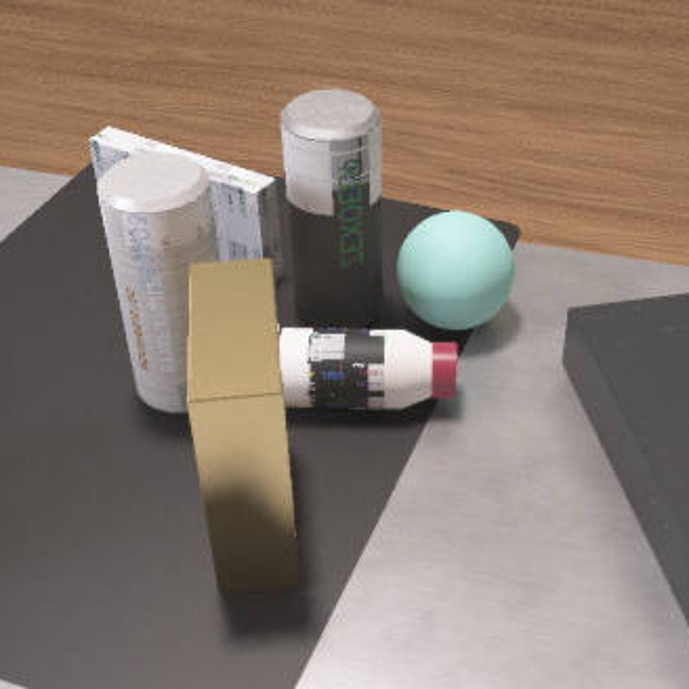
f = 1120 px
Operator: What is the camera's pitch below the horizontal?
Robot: Approx. 39 deg.
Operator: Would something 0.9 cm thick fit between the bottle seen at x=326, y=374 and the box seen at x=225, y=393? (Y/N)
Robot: Y.
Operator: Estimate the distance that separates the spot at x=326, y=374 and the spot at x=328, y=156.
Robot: Approx. 11.3 cm.
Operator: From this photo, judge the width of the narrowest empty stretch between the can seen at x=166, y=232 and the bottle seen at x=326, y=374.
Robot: Approx. 2.9 cm.
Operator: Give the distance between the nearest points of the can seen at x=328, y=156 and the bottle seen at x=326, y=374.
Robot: Approx. 3.1 cm.
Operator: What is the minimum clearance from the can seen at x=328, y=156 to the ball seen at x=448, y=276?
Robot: Approx. 0.9 cm.
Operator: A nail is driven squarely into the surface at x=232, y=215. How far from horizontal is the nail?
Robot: Approx. 0 deg.
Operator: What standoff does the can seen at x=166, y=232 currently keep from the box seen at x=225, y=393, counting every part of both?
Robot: Approx. 2.9 cm.
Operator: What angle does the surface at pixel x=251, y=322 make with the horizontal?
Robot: Approx. 0 deg.
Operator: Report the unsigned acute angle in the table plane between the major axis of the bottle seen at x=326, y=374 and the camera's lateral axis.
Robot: Approx. 4 deg.
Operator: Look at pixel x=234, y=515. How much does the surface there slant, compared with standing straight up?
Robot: Approx. 0 deg.
